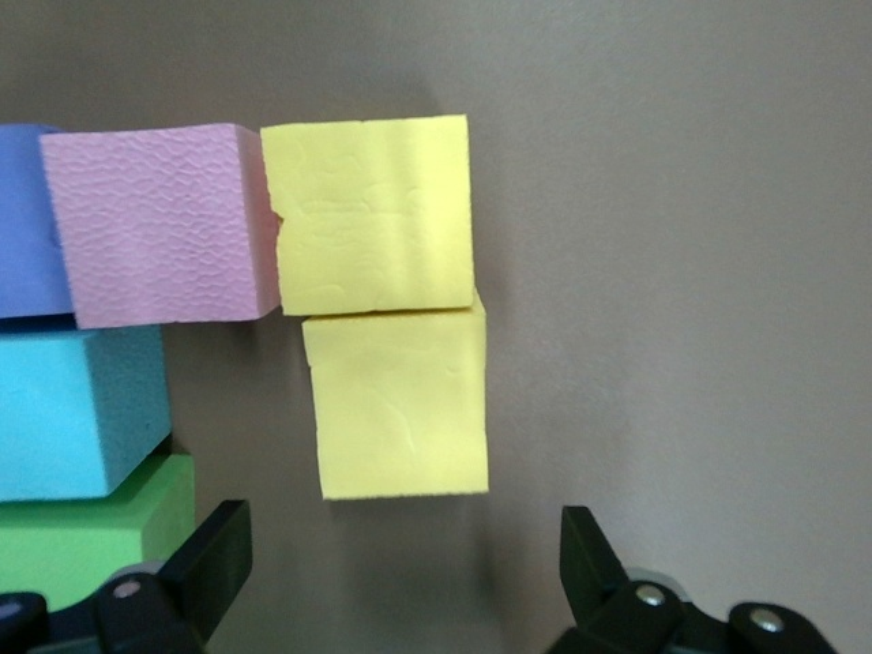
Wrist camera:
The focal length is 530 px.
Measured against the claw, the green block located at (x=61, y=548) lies left.
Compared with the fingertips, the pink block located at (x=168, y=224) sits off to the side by 7.3 centimetres to the left.
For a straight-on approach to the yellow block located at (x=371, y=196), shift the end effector 1.1 centimetres to the left and 10.4 centimetres up.
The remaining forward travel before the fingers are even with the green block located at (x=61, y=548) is 2.6 centimetres.
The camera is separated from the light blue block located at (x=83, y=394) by 17.8 centimetres.
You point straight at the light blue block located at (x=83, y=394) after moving 11.1 centimetres to the left and 4.0 centimetres up.
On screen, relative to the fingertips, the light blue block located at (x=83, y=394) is higher.
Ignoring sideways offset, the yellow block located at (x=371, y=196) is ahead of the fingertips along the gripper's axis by 0.6 centimetres.
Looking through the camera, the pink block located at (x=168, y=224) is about 16.1 centimetres away.
